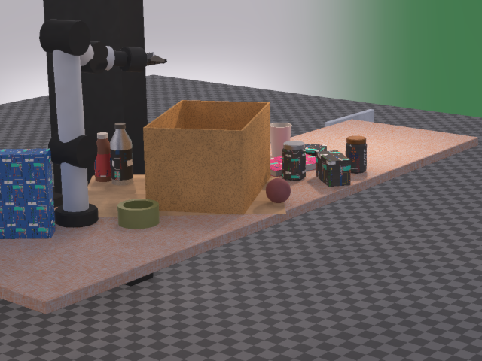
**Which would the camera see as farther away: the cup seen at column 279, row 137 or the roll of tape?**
The cup.

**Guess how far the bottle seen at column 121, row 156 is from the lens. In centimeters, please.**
I'd say 301 centimetres.

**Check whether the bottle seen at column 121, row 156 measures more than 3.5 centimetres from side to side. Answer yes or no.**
Yes

